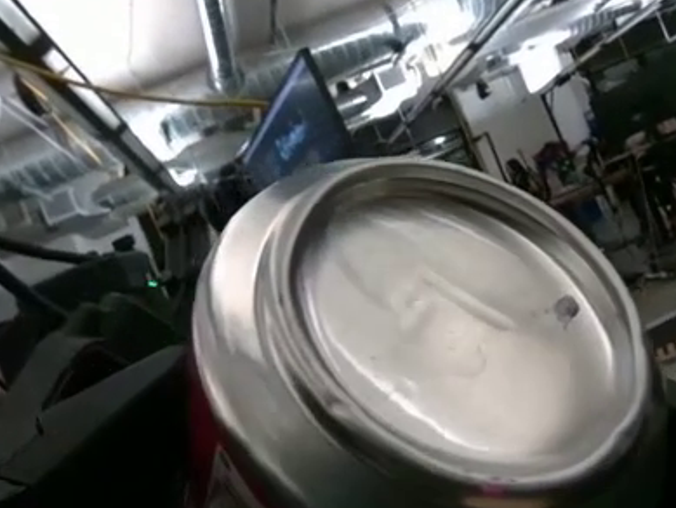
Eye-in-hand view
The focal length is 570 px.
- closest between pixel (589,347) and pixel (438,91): pixel (589,347)
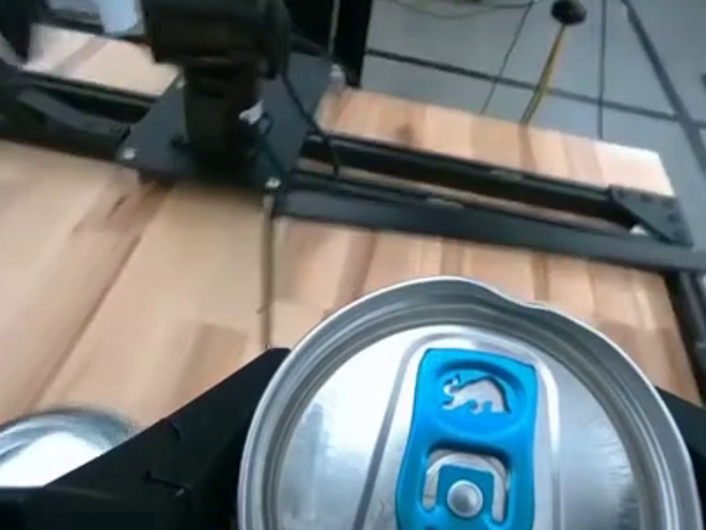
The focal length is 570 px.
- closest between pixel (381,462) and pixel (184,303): pixel (381,462)
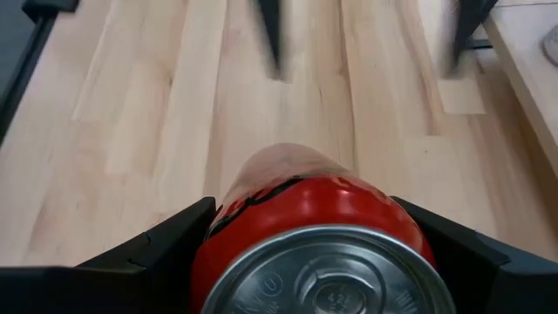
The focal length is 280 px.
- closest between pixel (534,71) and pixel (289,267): pixel (289,267)
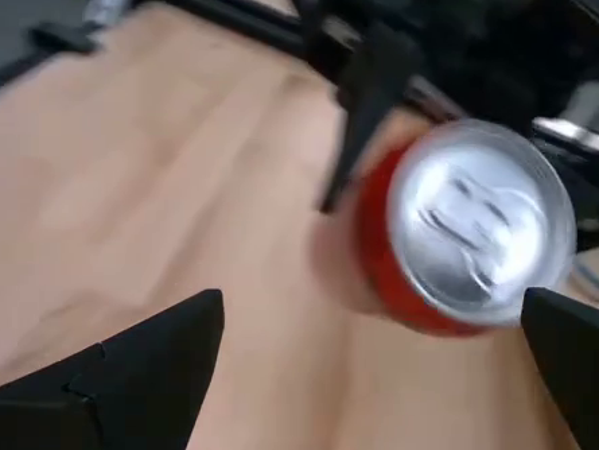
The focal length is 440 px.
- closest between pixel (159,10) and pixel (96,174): pixel (96,174)
